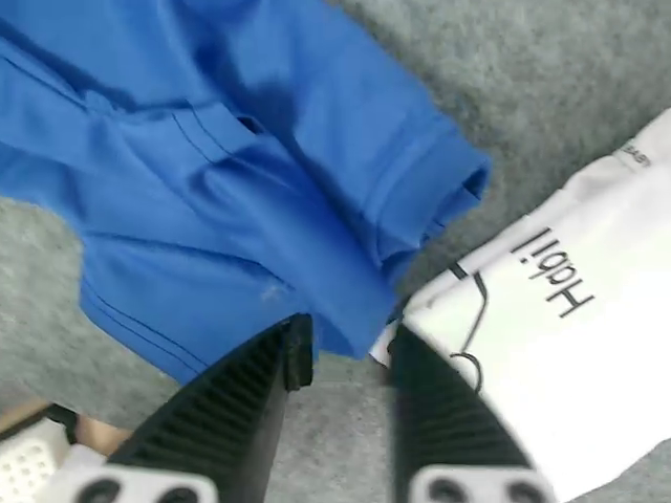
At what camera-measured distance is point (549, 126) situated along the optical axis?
0.208 meters

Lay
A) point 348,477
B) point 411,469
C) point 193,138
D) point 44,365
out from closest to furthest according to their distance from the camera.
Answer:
point 411,469 → point 193,138 → point 44,365 → point 348,477

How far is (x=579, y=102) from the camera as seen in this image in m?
0.205

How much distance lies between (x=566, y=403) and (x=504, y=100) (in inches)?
6.15

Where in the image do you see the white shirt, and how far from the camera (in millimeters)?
(546, 313), 230 millimeters

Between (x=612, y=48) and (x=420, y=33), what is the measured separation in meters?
0.081

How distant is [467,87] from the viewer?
0.659ft

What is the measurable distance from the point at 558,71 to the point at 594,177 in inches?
1.87

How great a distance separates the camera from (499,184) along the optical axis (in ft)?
0.713

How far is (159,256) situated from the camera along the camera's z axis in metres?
0.217

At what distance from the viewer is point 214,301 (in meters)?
0.233

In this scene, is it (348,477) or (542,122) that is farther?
(348,477)

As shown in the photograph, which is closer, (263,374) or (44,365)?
(263,374)

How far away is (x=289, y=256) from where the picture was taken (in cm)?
18.6

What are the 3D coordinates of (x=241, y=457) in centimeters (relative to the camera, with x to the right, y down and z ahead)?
(-1.8, 3.6, 8.4)

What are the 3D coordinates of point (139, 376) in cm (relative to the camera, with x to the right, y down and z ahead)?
(-10.8, 6.6, 25.0)

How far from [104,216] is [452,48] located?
16.5 cm

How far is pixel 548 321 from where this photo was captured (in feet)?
0.761
